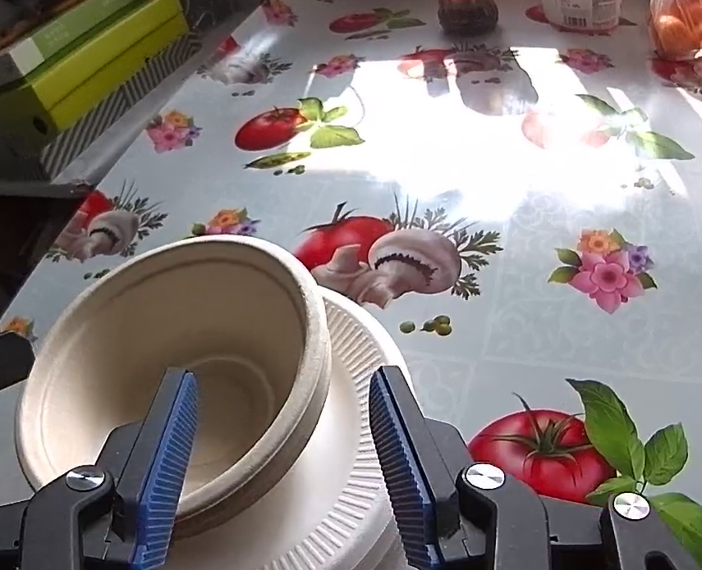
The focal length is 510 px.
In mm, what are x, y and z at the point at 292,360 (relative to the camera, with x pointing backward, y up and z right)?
(-190, -29, -22)

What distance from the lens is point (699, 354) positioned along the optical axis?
7.79 inches

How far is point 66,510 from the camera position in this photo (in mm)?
64

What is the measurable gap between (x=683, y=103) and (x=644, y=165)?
0.101 metres

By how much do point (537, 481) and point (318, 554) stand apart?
0.090m

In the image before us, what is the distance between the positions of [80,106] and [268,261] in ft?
1.501

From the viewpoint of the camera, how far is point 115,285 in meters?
0.212

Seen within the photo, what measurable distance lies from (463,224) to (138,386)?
19.8 centimetres

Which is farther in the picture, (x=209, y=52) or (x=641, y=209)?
(x=209, y=52)

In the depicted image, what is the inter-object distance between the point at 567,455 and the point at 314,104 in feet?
1.175

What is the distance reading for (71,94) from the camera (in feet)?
1.596

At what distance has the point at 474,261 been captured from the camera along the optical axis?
10.66 inches

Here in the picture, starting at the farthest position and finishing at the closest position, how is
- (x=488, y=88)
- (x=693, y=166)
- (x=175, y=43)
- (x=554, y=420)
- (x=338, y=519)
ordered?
(x=175, y=43) > (x=488, y=88) > (x=693, y=166) > (x=554, y=420) > (x=338, y=519)

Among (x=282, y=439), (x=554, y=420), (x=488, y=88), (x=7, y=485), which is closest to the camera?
(x=282, y=439)

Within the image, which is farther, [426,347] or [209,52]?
[209,52]

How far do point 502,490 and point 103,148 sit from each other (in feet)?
1.835

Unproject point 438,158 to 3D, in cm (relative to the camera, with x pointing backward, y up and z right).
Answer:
(-33.9, 8.6, 6.2)

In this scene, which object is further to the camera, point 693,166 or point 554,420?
point 693,166

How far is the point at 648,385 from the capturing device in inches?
7.77

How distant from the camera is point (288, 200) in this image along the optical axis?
347 millimetres

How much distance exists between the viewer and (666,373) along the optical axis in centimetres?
19.8

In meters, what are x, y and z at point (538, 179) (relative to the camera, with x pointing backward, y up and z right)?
(-0.302, 0.065, 0.121)

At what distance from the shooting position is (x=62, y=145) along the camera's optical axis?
19.26 inches
